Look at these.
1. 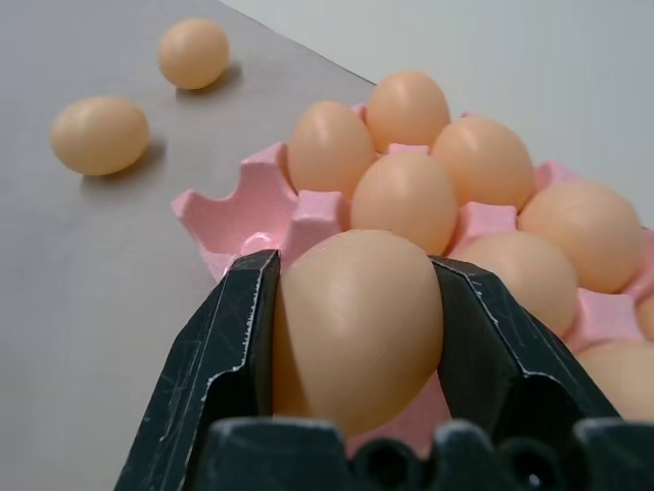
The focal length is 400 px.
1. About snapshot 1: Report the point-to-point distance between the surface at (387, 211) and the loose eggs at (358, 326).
About 6.9 cm
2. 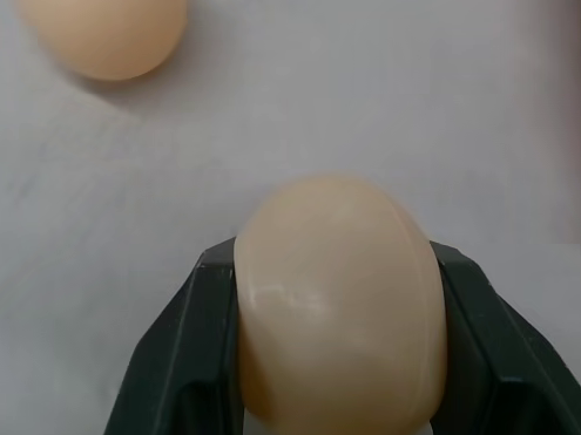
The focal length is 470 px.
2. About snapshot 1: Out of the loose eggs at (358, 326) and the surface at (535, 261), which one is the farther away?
The surface at (535, 261)
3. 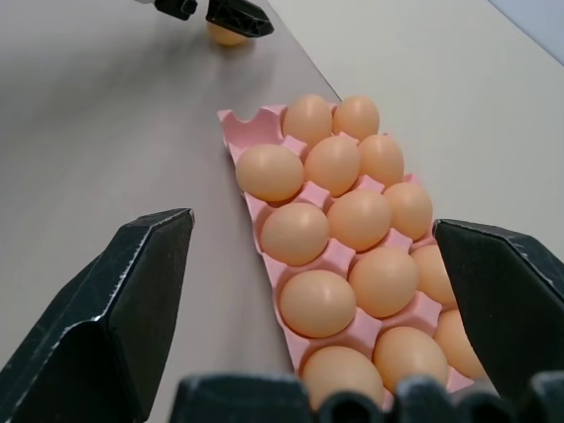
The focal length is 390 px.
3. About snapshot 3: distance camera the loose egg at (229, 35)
About 36.2 cm
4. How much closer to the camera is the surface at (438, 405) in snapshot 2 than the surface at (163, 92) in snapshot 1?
22.5 cm
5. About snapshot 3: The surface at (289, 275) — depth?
About 22.3 cm
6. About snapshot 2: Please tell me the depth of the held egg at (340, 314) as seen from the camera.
About 6.8 cm
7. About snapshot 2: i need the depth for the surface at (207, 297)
About 7.1 cm
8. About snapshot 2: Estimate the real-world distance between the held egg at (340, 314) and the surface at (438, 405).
About 2.2 cm
